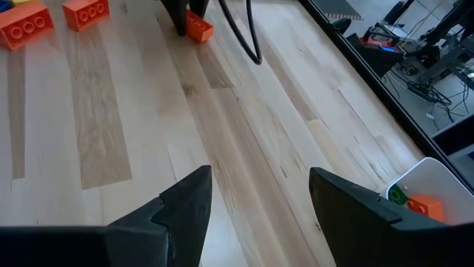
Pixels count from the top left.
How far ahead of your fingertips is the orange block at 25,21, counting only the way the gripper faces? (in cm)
22.8

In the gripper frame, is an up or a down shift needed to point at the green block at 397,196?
down

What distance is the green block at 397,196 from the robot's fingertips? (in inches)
12.1

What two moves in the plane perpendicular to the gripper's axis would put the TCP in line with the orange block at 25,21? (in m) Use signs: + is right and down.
-0.276, -0.083

